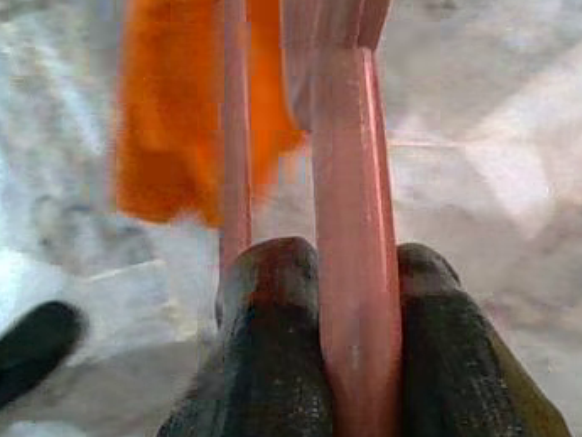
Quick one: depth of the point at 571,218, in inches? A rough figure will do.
The distance from the camera to the point at 571,218 is 34 in.

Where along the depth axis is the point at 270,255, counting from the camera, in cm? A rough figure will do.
From where the picture was taken, the point at 270,255 is about 8 cm away.

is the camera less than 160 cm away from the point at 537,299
yes

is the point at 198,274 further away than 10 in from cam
yes

